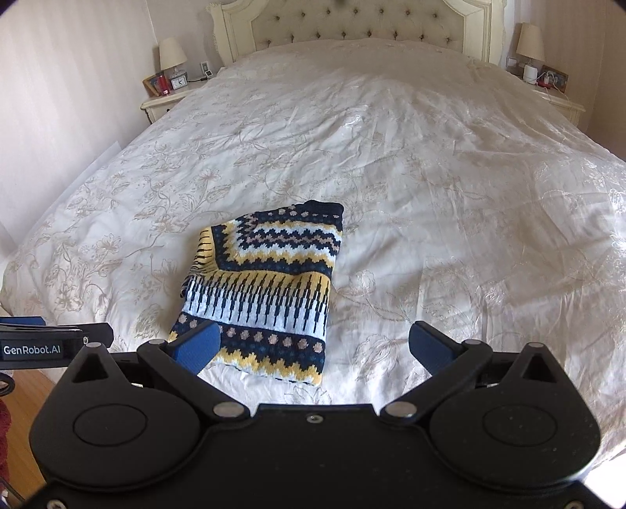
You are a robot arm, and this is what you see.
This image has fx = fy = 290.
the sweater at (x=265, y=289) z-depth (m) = 0.35
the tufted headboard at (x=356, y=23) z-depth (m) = 1.29
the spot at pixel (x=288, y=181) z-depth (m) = 0.56
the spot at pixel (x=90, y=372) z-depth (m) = 0.06
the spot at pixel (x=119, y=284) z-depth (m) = 0.42
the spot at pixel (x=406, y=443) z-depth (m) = 0.05
